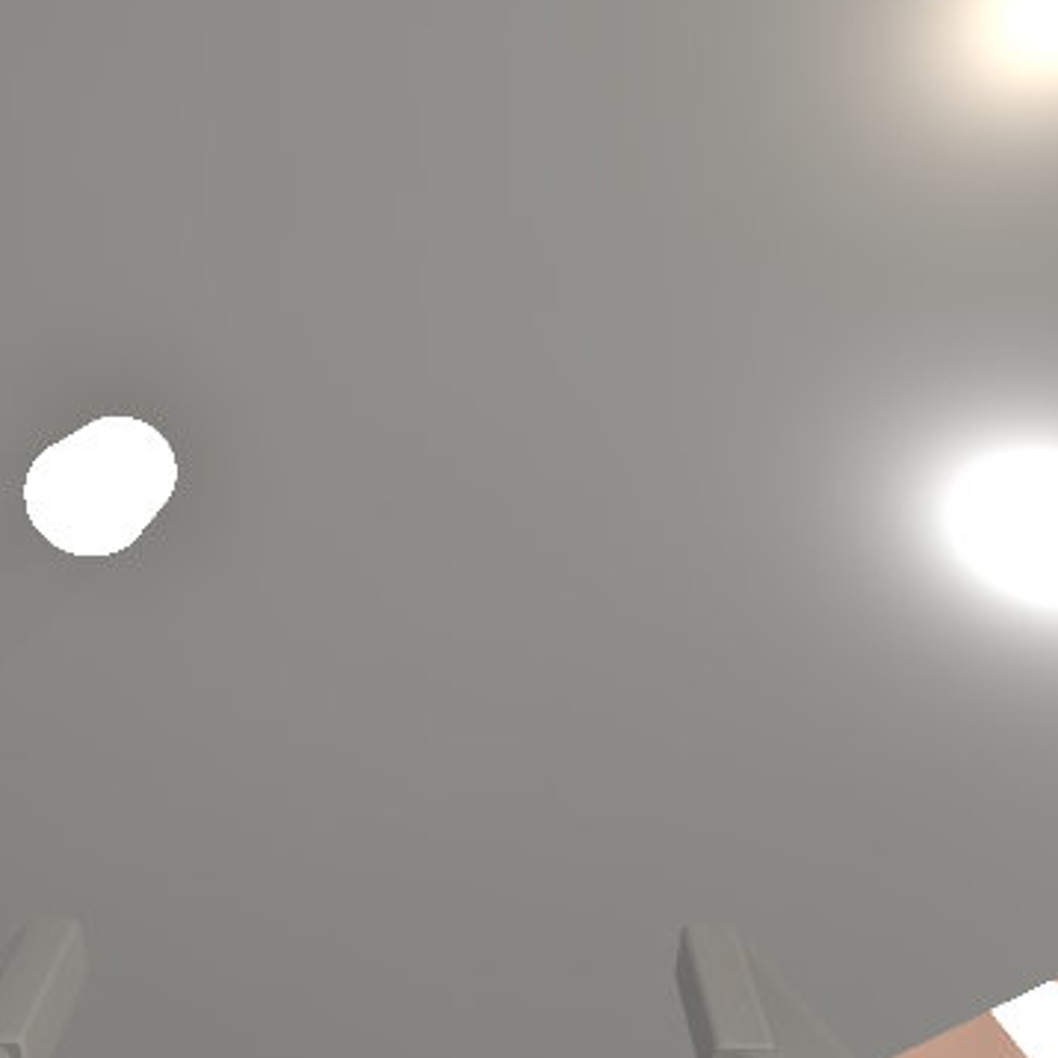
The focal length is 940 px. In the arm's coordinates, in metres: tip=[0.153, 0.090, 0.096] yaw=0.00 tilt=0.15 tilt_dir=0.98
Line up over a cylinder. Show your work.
Cylinder: pixel (101, 486)
Spot straight below the gripper: (373, 538)
Gap right in the image ~ -0.077 m
Gap up in the image ~ 0.029 m
Image right, in the arm's axes = (cos(yaw), sin(yaw)) = (cos(0.00), sin(0.00)) = (1.000, 0.000)
Image up, in the arm's axes = (-sin(yaw), cos(yaw)) = (0.000, 1.000)
Move = gap right * image right + gap up * image up = -0.077 * (1.000, 0.000) + 0.029 * (0.000, 1.000) = (-0.077, 0.029) m
New position = tip + move = (0.153, 0.090) + (-0.077, 0.029) = (0.076, 0.119) m
Length of the move = sqrt((-0.077)**2 + 0.029**2) = 0.082 m
Lined up already (within 0.02 m)? 0.082 >= 0.02, so no
